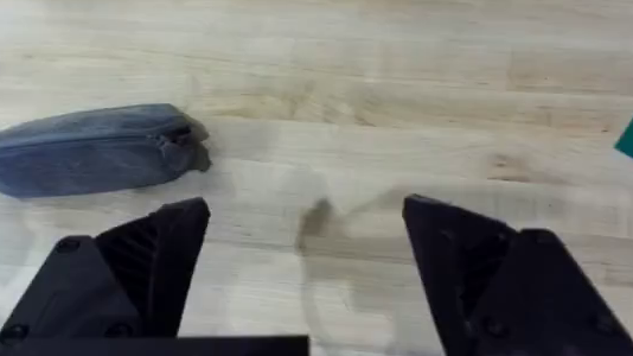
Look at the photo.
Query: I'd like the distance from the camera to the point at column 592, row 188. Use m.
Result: Seen from the camera, the point at column 592, row 188 lies at a depth of 0.426m.
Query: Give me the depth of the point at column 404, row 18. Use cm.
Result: The camera is separated from the point at column 404, row 18 by 45.8cm.
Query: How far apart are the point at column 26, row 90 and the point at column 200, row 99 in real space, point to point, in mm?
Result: Between the point at column 26, row 90 and the point at column 200, row 99, the distance is 208mm.
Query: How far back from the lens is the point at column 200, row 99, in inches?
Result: Measured from the camera, the point at column 200, row 99 is 18.4in away.
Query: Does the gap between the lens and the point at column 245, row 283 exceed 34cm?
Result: yes
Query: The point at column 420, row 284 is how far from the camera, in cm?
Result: The depth of the point at column 420, row 284 is 43.0cm.
